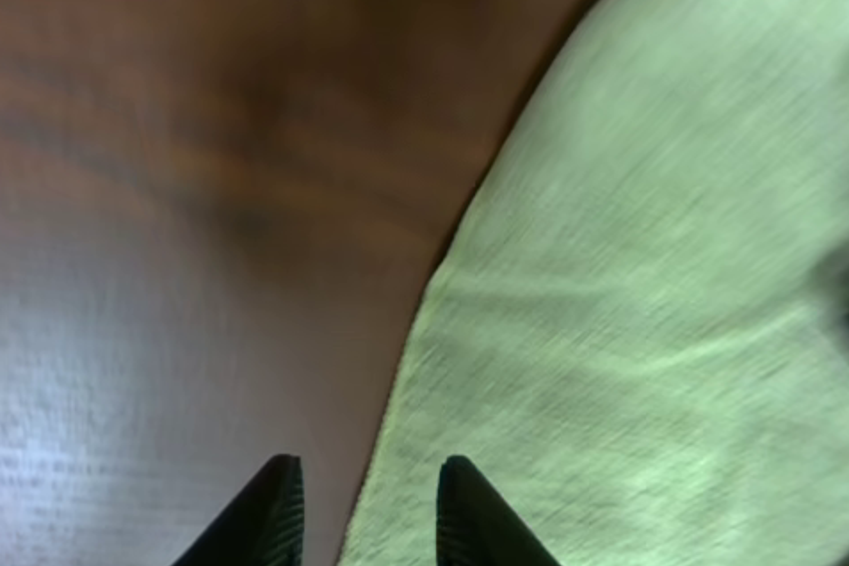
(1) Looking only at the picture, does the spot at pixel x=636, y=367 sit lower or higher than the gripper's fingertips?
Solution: Higher.
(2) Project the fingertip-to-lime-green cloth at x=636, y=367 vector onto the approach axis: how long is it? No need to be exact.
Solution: 11cm.
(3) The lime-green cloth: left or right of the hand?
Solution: Right.
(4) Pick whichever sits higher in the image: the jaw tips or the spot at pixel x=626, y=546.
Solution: The jaw tips.
